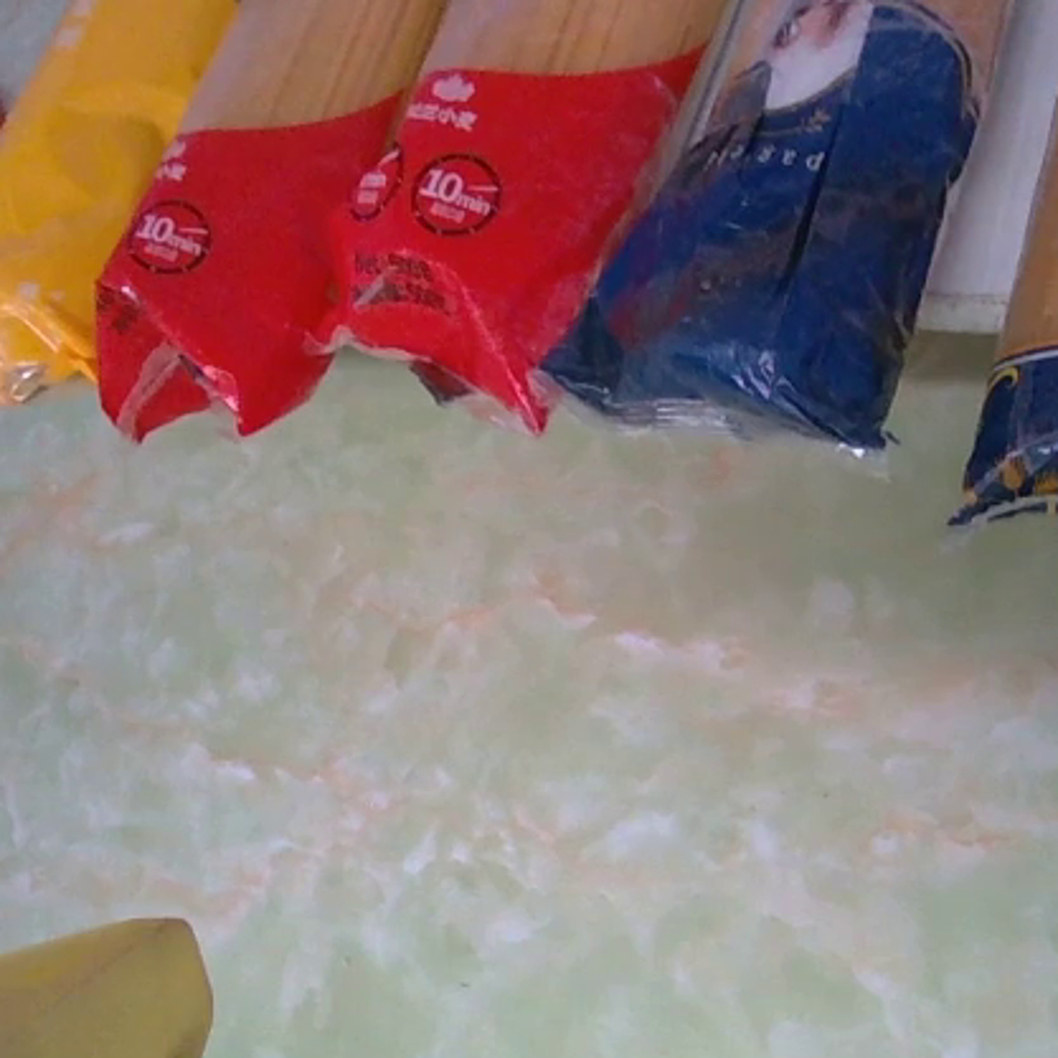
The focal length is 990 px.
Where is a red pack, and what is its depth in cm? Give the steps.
Pixel: (475, 237)
Edges: (393, 149), (608, 240)
Span in the image = √((608 - 393)² + (240 - 149)²) = 233 px
Actual span ≈ 5.5 cm
Distance from the camera = focal length · actual span / span in the image = 990 · 5.5 / 233 = 23.4 cm
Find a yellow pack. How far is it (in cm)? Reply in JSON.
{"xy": [6, 320], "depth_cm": 28.6}
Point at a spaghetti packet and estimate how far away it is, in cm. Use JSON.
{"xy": [752, 308], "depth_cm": 18.8}
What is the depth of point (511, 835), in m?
0.290
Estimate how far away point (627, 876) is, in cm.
27.3
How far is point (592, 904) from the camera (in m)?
0.274
